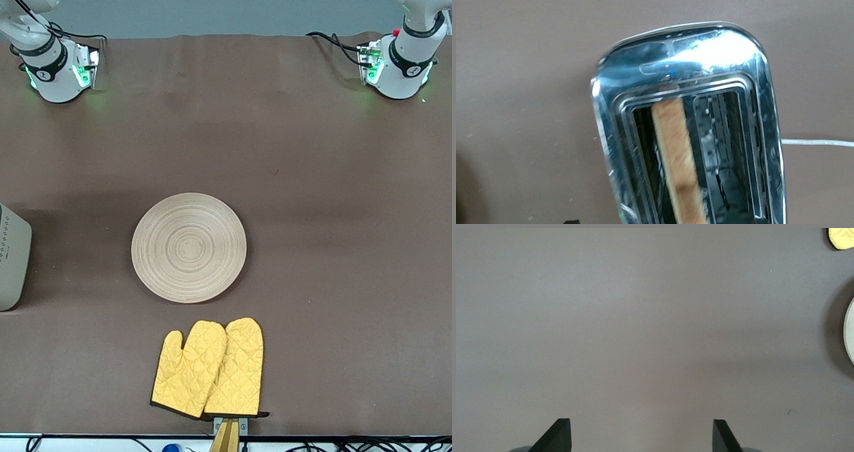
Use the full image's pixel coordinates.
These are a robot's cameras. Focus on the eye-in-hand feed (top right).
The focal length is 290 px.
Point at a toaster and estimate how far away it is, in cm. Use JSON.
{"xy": [766, 110], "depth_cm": 24.3}
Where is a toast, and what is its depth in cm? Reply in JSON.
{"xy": [680, 177], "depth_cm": 24.0}
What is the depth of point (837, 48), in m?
0.408
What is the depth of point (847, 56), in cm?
41.1
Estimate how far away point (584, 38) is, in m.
0.393
